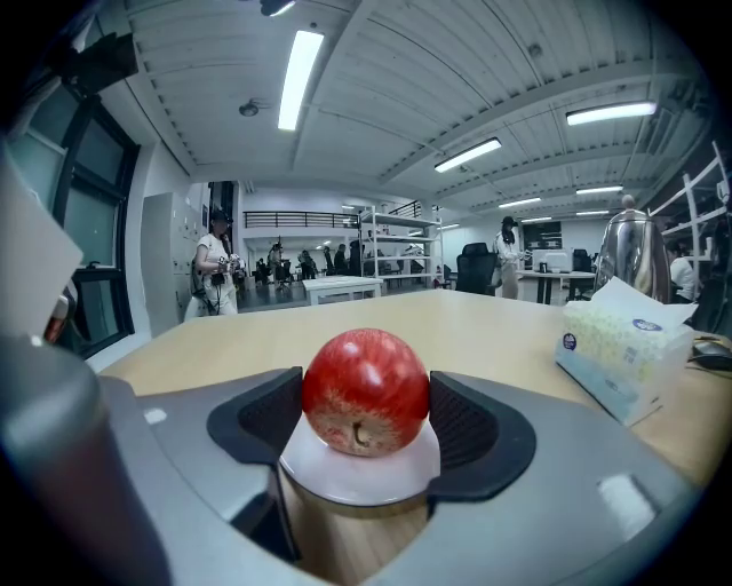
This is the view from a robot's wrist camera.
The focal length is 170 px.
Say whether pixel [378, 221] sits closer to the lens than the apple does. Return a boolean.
False
